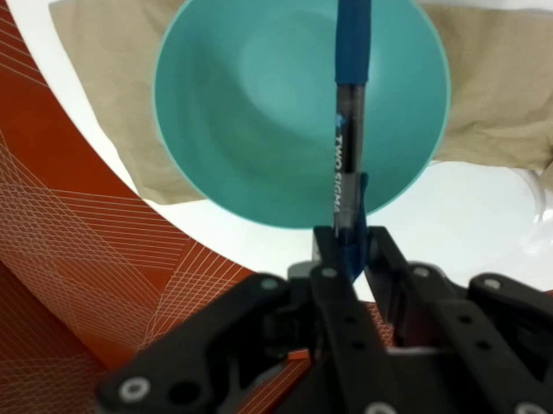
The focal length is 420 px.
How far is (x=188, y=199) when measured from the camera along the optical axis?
359mm

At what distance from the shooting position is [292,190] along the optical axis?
12.79 inches

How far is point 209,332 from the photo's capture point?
0.324 feet

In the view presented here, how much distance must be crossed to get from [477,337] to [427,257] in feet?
1.052

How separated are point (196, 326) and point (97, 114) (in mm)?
270

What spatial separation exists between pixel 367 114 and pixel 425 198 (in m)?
0.100

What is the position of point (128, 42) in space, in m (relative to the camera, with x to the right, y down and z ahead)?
(-0.101, -0.112, 0.287)

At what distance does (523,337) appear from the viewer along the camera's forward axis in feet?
0.360

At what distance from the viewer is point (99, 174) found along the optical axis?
644 millimetres

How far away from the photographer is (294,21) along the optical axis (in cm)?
27.2

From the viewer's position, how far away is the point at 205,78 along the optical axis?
11.07 inches

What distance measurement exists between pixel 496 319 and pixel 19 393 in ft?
2.797

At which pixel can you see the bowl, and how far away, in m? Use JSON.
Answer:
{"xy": [240, 121], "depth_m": 0.315}

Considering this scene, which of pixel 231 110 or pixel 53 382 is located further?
pixel 53 382

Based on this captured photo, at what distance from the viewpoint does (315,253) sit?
161 millimetres

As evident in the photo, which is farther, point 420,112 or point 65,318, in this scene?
point 65,318

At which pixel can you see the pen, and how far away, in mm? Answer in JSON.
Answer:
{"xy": [352, 46], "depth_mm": 132}

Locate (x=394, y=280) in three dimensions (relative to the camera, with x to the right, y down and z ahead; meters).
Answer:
(0.036, 0.023, 0.131)

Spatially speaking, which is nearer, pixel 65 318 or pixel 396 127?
pixel 396 127
